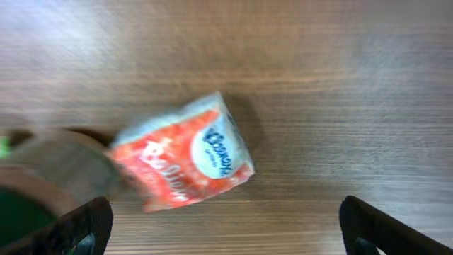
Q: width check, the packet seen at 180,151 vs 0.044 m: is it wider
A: Yes
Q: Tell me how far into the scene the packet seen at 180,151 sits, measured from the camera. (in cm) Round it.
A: 12 cm
